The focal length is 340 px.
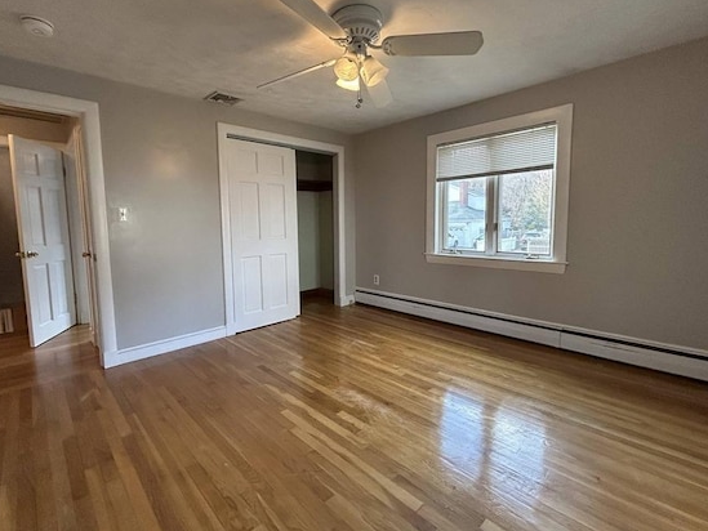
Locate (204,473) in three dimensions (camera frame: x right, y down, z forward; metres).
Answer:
(-0.74, 1.02, 1.69)

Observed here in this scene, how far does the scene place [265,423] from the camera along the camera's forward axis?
212 centimetres

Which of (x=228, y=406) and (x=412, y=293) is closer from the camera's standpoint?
(x=228, y=406)

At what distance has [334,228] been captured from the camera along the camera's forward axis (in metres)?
4.87

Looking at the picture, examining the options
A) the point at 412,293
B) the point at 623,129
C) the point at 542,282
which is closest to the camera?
the point at 623,129

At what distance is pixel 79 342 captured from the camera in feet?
11.5

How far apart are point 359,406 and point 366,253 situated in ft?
9.29

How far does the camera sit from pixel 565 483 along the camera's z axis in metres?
1.67

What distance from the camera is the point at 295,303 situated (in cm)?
443

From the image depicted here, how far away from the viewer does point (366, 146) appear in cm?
468

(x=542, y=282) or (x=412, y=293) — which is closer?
(x=542, y=282)

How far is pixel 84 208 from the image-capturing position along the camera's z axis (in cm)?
292

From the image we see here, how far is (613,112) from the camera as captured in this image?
280 centimetres

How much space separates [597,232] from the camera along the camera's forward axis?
298cm

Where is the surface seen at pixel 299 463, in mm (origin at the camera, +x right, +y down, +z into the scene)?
(-280, 999, 1774)

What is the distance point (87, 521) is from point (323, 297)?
4218 millimetres

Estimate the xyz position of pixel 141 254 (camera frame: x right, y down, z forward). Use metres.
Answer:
(-1.92, -0.10, 3.01)

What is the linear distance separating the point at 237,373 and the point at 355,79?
236 cm

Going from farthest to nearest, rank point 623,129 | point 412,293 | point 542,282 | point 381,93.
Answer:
point 412,293 > point 542,282 > point 623,129 > point 381,93

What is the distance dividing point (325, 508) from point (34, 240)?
3811mm

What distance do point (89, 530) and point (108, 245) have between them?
215 cm

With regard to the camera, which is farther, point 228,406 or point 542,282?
point 542,282

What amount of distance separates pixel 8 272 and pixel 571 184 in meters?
6.03
